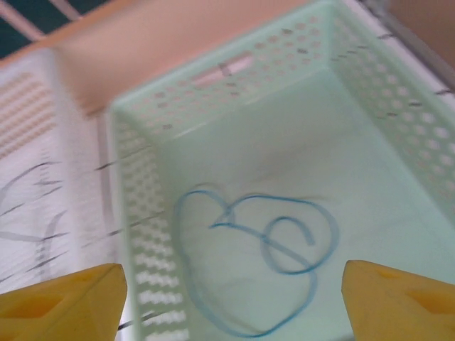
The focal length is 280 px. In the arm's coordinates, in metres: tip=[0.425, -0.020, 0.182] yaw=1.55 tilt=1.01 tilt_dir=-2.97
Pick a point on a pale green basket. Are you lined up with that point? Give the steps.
Pale green basket: at (398, 135)
Going straight down, the gripper lands at: (294, 310)
Error right in the image ≈ 0.113 m
Error up in the image ≈ 0.136 m
Image right, in the arm's axes = (cos(yaw), sin(yaw)) = (cos(1.55), sin(1.55)) = (0.021, 1.000)
Image up, in the arm's axes = (-sin(yaw), cos(yaw)) = (-1.000, 0.021)
Move = error right × image right + error up × image up = 0.113 × (0.021, 1.000) + 0.136 × (-1.000, 0.021) = (-0.134, 0.116) m
Goal = tip + move = (0.425, -0.020) + (-0.134, 0.116) = (0.291, 0.096) m
Length of the move = √((-0.134)² + 0.116²) = 0.177 m
Lined up (within 0.02 m)? 0.177 ≥ 0.02, so no
